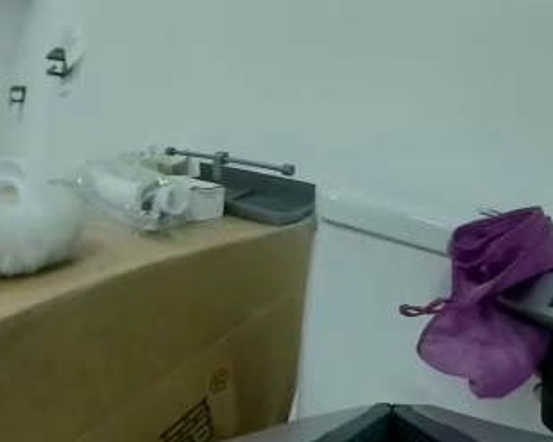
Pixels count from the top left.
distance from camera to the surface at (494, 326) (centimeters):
11.3
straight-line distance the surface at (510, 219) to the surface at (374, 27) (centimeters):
42.9
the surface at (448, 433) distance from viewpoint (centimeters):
5.5
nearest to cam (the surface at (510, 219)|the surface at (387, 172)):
surface at (510, 219)
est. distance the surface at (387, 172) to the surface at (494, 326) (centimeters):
33.5
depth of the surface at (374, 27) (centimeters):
40.2
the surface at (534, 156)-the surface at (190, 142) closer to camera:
surface at (534, 156)
